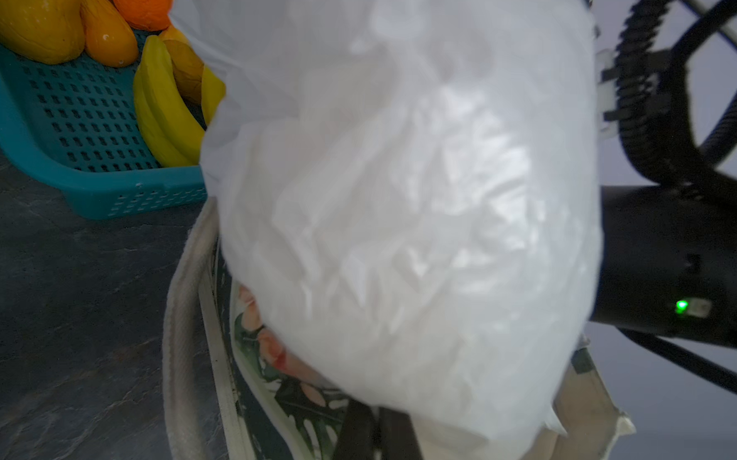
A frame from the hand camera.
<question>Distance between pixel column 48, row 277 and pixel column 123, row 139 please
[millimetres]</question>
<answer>That's roughly 147 millimetres.</answer>
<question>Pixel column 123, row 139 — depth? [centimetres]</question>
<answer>29.5 centimetres, roughly.</answer>
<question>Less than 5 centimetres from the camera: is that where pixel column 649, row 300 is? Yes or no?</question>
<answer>no</answer>
